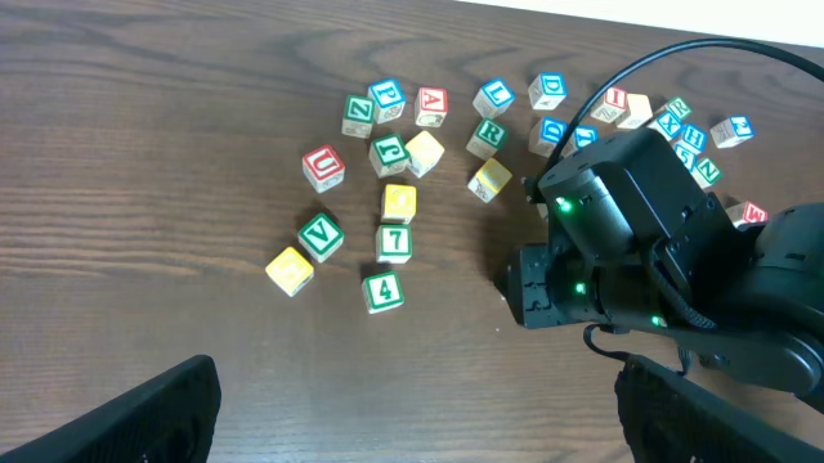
From the end effector fingertips to the yellow block seen at 399,194 it is 318 mm.
In camera coordinates, the wooden block seen at 290,270 has a depth of 363 mm.
Relative to my fingers, the wooden block seen at 290,270 is on my left.
